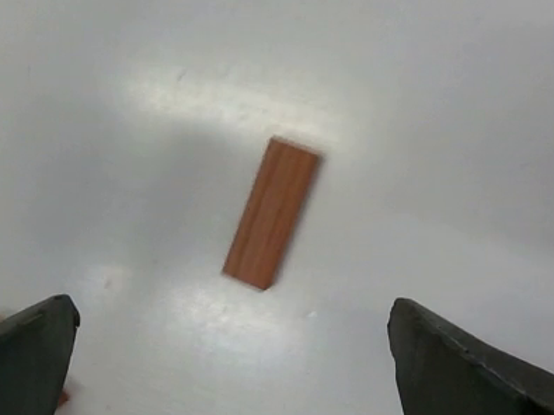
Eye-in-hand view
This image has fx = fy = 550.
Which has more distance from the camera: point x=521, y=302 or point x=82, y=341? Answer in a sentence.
Point x=82, y=341 is further away.
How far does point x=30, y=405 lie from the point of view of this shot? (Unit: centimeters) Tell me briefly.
Depth: 11.4 centimeters.
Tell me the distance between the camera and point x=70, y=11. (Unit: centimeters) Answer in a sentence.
It's roughly 37.1 centimeters from the lens.
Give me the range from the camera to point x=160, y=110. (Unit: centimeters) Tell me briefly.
About 35.7 centimeters.
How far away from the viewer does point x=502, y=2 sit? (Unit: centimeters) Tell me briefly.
30.6 centimeters.
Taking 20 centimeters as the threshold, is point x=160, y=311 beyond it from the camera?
yes
